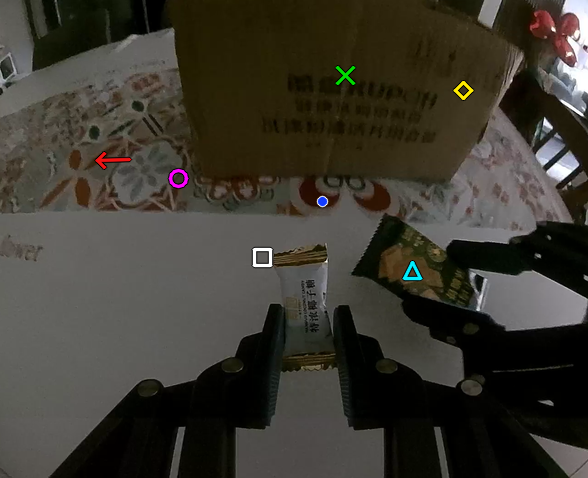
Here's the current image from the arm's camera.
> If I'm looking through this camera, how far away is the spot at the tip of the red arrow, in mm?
236 millimeters
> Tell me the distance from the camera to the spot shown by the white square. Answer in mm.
187 millimeters
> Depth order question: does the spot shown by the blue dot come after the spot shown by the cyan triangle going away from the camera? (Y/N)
Y
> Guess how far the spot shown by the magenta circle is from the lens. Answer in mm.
224 millimeters
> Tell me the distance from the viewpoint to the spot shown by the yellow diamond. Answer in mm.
148 millimeters
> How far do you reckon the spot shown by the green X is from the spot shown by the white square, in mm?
128 millimeters
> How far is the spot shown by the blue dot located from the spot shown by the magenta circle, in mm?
123 millimeters
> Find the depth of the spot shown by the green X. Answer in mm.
147 millimeters
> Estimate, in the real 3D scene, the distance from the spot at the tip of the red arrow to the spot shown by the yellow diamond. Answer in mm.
335 millimeters
